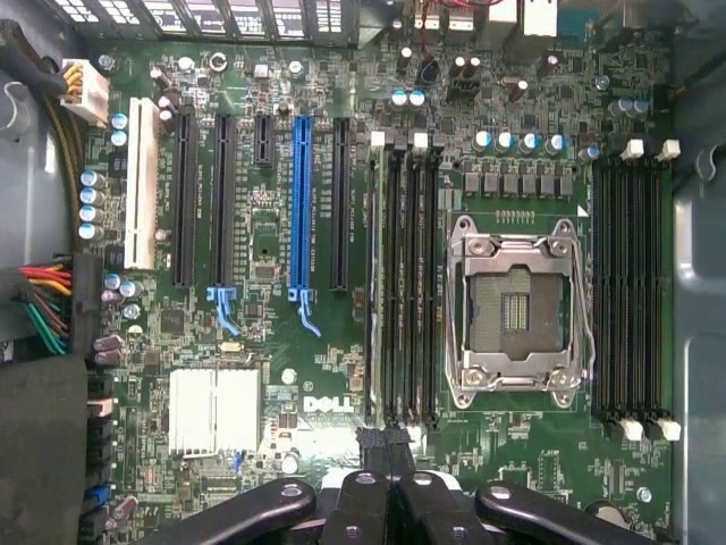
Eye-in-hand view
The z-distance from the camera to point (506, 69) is 0.246m.
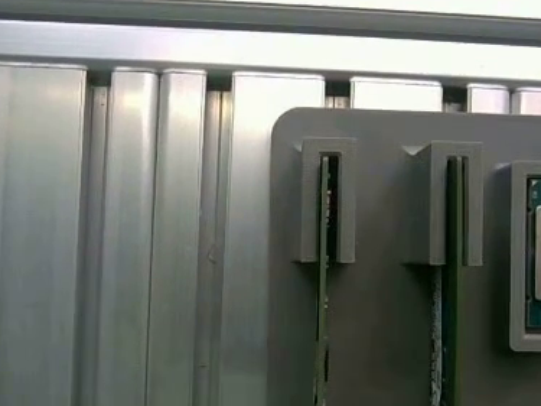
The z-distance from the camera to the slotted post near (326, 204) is 0.159m.
